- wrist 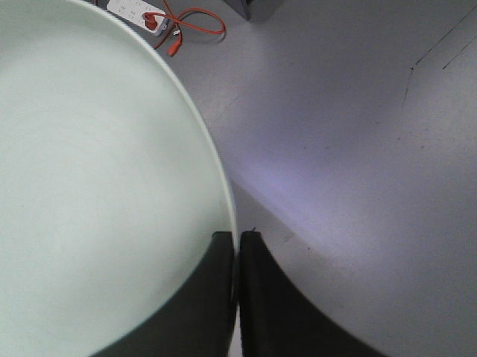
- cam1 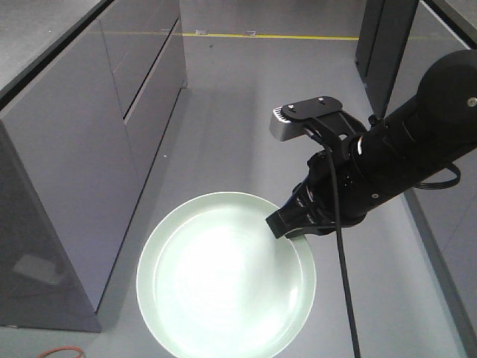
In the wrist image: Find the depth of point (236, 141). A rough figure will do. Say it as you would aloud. One hundred fifteen centimetres
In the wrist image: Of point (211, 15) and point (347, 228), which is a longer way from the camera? Point (211, 15)
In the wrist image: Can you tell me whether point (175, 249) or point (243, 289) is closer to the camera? Point (243, 289)
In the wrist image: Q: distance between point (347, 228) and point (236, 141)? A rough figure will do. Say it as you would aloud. Forty-two centimetres
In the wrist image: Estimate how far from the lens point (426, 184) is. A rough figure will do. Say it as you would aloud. One hundred one centimetres
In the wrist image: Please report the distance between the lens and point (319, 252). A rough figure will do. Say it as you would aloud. One hundred four centimetres
